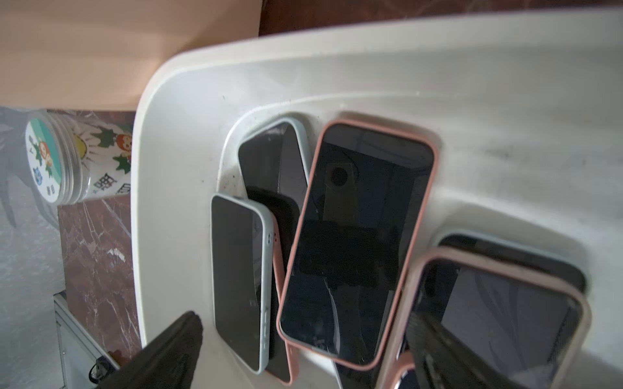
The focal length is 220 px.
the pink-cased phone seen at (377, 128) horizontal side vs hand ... right
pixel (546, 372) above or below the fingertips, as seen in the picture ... below
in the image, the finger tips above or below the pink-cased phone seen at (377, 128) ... below
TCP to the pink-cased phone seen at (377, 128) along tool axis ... 76 mm
